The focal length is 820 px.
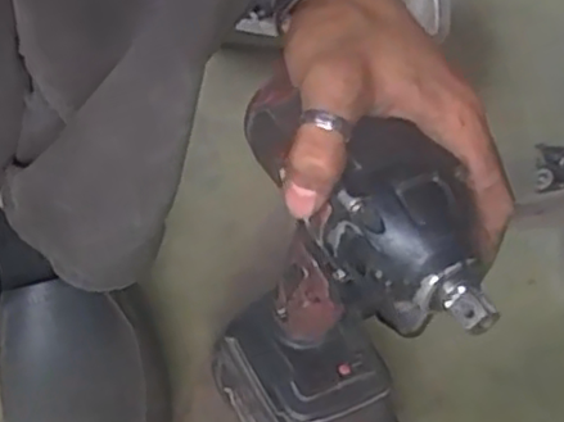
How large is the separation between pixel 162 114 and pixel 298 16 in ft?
0.242

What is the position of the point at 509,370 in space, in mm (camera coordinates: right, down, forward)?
(150, 106, 561)

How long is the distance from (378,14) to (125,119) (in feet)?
0.385

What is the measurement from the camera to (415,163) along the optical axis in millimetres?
339

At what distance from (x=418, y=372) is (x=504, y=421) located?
6.0 cm

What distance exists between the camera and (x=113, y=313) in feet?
1.633

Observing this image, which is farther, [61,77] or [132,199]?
[132,199]

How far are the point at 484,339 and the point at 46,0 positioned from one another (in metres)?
0.387

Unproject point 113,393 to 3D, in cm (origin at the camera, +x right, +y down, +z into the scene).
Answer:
(-9.8, 10.7, 46.8)

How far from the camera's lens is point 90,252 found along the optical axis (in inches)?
17.25

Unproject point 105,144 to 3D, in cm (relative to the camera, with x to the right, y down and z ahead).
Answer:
(-8.1, -3.1, 36.9)

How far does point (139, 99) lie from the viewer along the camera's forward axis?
338 mm

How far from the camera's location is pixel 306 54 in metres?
0.342

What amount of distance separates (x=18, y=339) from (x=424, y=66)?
285mm

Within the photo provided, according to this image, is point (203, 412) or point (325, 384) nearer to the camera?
point (325, 384)

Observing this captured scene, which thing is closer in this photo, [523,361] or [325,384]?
[325,384]

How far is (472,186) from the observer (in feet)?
1.143

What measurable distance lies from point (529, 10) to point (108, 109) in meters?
0.724

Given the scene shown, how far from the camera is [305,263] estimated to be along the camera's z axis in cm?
40.9

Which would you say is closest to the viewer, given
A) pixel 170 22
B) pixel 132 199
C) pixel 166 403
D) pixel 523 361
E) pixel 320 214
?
pixel 170 22

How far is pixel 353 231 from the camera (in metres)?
0.331

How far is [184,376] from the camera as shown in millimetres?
537

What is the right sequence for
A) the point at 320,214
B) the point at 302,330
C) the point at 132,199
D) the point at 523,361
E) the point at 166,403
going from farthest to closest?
1. the point at 523,361
2. the point at 166,403
3. the point at 302,330
4. the point at 132,199
5. the point at 320,214
